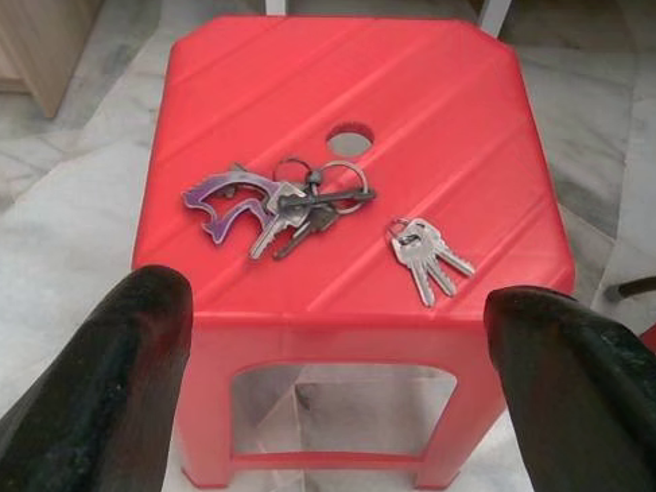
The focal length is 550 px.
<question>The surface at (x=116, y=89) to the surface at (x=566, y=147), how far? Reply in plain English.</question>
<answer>Straight-line distance, the surface at (x=116, y=89) to the surface at (x=566, y=147): 78 centimetres.</answer>
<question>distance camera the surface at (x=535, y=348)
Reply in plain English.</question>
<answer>The camera is separated from the surface at (x=535, y=348) by 9 centimetres.</answer>
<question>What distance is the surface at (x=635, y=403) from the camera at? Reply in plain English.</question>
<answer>The surface at (x=635, y=403) lies at roughly 6 centimetres from the camera.</answer>
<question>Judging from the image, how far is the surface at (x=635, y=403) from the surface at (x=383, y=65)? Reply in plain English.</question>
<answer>The distance separating the surface at (x=635, y=403) and the surface at (x=383, y=65) is roughly 37 centimetres.</answer>
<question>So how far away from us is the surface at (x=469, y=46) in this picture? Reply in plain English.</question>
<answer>The surface at (x=469, y=46) sits 42 centimetres from the camera.</answer>
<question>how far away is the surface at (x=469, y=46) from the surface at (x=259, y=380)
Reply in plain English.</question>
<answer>The vector from the surface at (x=259, y=380) to the surface at (x=469, y=46) has a length of 48 centimetres.</answer>
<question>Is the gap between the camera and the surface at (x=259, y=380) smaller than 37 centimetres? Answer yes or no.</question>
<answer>no</answer>
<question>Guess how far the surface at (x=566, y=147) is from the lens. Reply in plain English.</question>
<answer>Looking through the camera, the surface at (x=566, y=147) is about 94 centimetres away.</answer>
